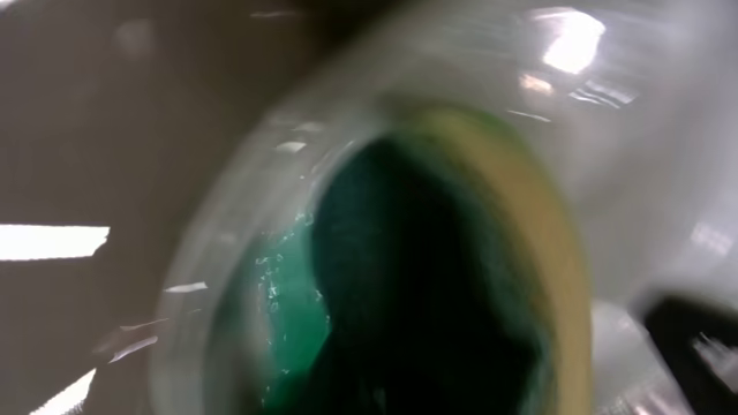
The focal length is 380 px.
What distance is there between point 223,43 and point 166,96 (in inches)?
0.51

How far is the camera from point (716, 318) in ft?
0.459

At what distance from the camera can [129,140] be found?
0.209 feet

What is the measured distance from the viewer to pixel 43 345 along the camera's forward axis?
0.260 feet

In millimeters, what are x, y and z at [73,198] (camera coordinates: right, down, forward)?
(-52, -2, 65)

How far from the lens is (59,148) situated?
0.062 meters

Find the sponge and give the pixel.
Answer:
(462,287)

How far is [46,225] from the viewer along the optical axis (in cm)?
6.6

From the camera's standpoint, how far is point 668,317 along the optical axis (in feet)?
0.483

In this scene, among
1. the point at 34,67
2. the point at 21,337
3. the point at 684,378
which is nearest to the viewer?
the point at 34,67

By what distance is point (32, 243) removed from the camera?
0.068 metres

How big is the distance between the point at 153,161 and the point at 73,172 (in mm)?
13

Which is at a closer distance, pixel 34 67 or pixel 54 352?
pixel 34 67

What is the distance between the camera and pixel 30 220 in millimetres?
66

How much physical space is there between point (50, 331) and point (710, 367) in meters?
0.204

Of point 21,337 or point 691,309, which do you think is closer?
point 21,337

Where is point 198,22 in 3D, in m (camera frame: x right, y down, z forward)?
(-0.027, -0.029, 0.059)

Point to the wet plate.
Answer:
(646, 137)
